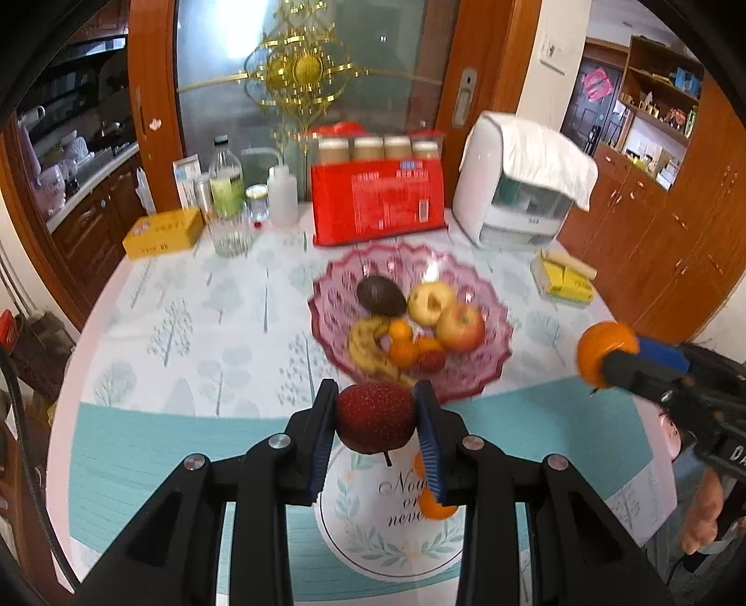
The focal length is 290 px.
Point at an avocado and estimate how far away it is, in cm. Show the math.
Position in the image: (381, 296)
Endpoints: (362, 278), (400, 317)
Span in pixels = √((400 − 362)² + (317 − 278)²) = 54 px
Actual span ≈ 7.9 cm
Distance from the camera = focal length × actual span ÷ span in pixels = 290 × 7.9 ÷ 54 = 42.4 cm
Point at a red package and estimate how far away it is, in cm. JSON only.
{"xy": [378, 205], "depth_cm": 50.8}
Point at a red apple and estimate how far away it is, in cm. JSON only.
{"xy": [460, 326], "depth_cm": 35.2}
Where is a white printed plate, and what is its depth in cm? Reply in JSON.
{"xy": [373, 527], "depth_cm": 25.3}
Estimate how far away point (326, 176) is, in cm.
44.7
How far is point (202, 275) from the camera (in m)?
0.461
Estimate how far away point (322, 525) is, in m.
0.248
